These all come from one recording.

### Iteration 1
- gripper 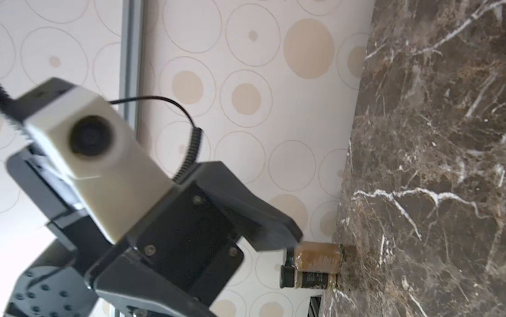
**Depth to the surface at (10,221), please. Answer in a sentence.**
Relative to the camera, the surface at (10,221) sits at a depth of 689 mm.

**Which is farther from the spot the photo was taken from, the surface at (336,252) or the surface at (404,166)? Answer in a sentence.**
For the surface at (336,252) versus the surface at (404,166), the deeper object is the surface at (336,252).

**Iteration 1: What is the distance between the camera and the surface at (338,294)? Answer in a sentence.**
The range from the camera to the surface at (338,294) is 538 mm.


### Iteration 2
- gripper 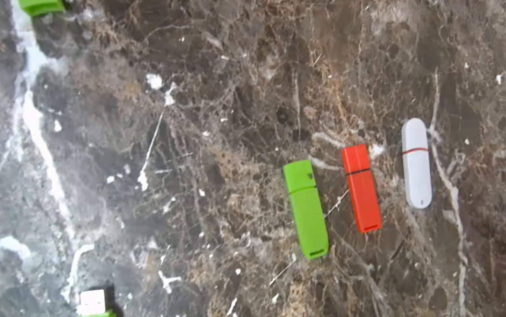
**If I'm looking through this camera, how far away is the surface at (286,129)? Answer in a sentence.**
The depth of the surface at (286,129) is 213 mm.

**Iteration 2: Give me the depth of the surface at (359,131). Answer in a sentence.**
The surface at (359,131) is at a depth of 215 mm.

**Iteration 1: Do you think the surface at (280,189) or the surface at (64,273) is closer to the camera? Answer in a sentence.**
Measured from the camera, the closer of the surface at (280,189) and the surface at (64,273) is the surface at (64,273).


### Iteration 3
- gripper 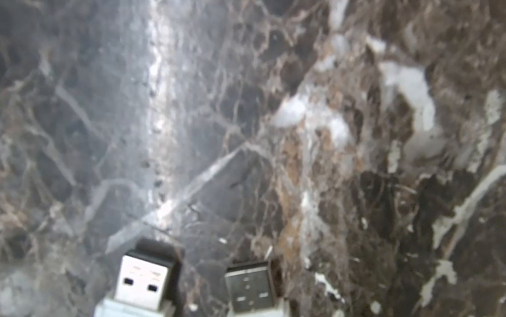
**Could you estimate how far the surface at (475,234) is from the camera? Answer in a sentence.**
The distance from the camera to the surface at (475,234) is 78 mm.

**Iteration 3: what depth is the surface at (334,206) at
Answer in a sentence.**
The surface at (334,206) sits 82 mm from the camera.


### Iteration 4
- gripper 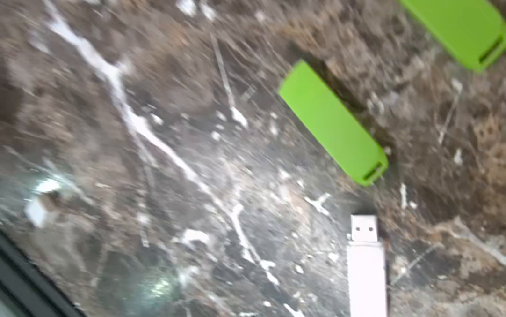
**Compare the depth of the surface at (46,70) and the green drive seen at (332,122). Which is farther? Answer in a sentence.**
Between the surface at (46,70) and the green drive seen at (332,122), the greater distance from the camera belongs to the surface at (46,70).

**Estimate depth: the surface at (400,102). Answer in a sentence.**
The z-distance from the camera to the surface at (400,102) is 130 mm.


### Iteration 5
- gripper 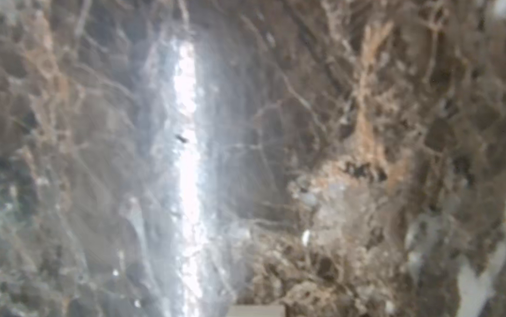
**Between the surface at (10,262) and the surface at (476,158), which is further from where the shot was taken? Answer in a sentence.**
Looking at the surface at (476,158) and the surface at (10,262), the one further back is the surface at (10,262).

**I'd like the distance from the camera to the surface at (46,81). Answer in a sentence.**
The distance between the lens and the surface at (46,81) is 95 mm.

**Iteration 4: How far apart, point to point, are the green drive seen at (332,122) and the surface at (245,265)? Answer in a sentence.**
The distance of the green drive seen at (332,122) from the surface at (245,265) is about 92 mm.

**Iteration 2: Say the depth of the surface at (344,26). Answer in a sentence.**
The distance from the camera to the surface at (344,26) is 224 mm.

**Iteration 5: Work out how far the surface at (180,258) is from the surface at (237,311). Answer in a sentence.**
The surface at (180,258) and the surface at (237,311) are 22 mm apart.

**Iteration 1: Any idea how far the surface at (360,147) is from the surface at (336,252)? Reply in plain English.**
Straight-line distance, the surface at (360,147) to the surface at (336,252): 185 mm.

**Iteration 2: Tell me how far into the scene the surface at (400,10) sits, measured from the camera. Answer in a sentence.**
Relative to the camera, the surface at (400,10) sits at a depth of 228 mm.

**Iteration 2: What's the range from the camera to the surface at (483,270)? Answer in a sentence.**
The camera is separated from the surface at (483,270) by 207 mm.

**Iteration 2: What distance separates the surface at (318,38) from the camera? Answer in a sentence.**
The estimated depth of the surface at (318,38) from the camera is 221 mm.

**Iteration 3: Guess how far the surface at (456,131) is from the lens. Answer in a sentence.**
The range from the camera to the surface at (456,131) is 75 mm.

